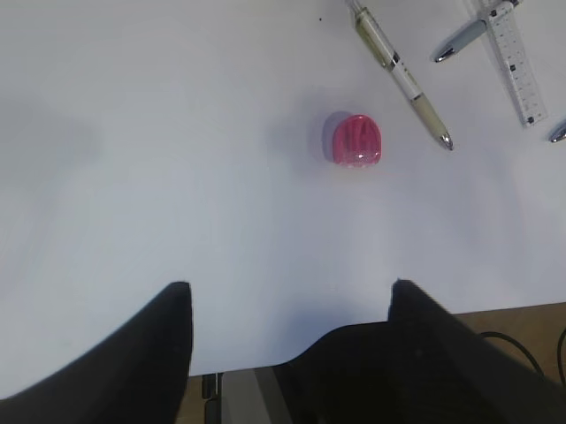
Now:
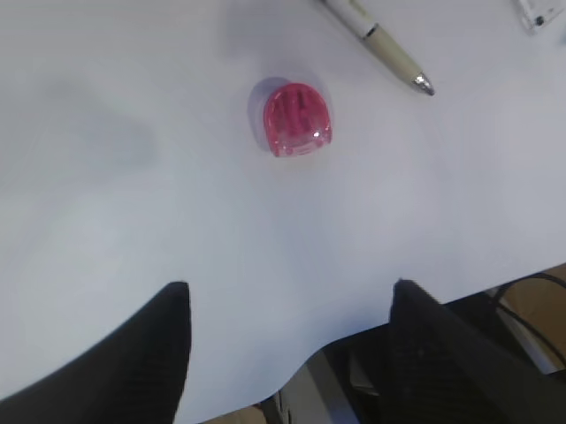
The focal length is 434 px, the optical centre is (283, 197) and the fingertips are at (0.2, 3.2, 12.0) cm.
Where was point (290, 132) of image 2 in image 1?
[351, 148]
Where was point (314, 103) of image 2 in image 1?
[373, 133]
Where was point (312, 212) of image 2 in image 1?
[351, 214]
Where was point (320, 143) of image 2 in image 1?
[370, 162]
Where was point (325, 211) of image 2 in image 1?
[361, 216]
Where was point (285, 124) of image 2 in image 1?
[348, 142]
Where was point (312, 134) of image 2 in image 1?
[367, 153]
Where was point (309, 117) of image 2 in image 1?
[367, 141]
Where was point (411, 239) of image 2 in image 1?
[420, 253]
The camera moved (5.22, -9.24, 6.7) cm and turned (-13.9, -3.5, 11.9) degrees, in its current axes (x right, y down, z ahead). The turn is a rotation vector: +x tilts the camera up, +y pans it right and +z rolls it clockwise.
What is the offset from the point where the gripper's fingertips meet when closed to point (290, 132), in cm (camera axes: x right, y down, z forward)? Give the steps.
Match in image 1: (351, 148)
Lens distortion: small
Corrected for the turn = (351, 148) rotated by (13.9, 3.5, -11.9) degrees = (360, 18)
Parallax in y = 18 − 132 = -114 px
Pixels from centre = 18 − 197 = -179 px
Depth = (focal length × move down − pixels from centre × move ahead) ÷ parallax = (434 × (-9.24) − (-179) × 6.7) ÷ (-114) = (-4010.16 − (-1199.3)) ÷ (-114) = -2810.86 ÷ (-114) = 24.7 cm
Right of the camera = (x − centre x) × depth ÷ focal length = (290 − 283) × 24.7 ÷ 434 = 0.4 cm
Down from the camera = (y − centre y) × depth ÷ focal length = (132 − 197) × 24.7 ÷ 434 = -3.7 cm
From the fingertips = (right, down, depth) − fingertips = (0.4, -3.7, 24.7) − (0.2, 3.2, 12.0) = (0.2, -6.9, 12.7) cm
Between the fingers? no
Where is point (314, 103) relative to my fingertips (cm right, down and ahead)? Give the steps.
Match in image 1: (373, 133)
Lens distortion: small
Corrected for the turn = (373, 133) rotated by (13.9, 3.5, -11.9) degrees = (381, -4)
Parallax in y = -4 − 103 = -107 px
Pixels from centre = -4 − 197 = -201 px
Depth = (focal length × move down − pixels from centre × move ahead) ÷ parallax = (434 × (-9.24) − (-201) × 6.7) ÷ (-107) = (-4010.16 − (-1346.7)) ÷ (-107) = -2663.46 ÷ (-107) = 24.9 cm
Right of the camera = (x − centre x) × depth ÷ focal length = (314 − 283) × 24.9 ÷ 434 = 1.8 cm
Down from the camera = (y − centre y) × depth ÷ focal length = (103 − 197) × 24.9 ÷ 434 = -5.4 cm
From the fingertips = (right, down, depth) − fingertips = (1.8, -5.4, 24.9) − (0.2, 3.2, 12.0) = (1.6, -8.6, 12.9) cm
Between the fingers? no
